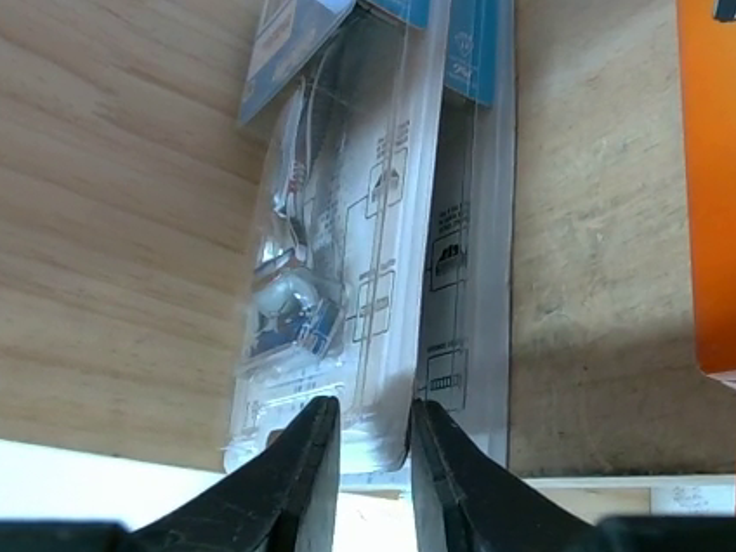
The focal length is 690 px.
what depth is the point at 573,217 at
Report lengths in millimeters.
Its depth is about 160 mm.

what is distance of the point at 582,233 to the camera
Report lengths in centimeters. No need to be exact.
Maybe 16 cm.

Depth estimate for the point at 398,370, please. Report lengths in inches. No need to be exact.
Roughly 6 in.

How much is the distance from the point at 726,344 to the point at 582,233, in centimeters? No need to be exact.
roughly 6 cm

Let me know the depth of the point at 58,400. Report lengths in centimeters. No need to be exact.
I'd estimate 20 cm.

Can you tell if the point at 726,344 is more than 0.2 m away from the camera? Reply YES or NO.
NO

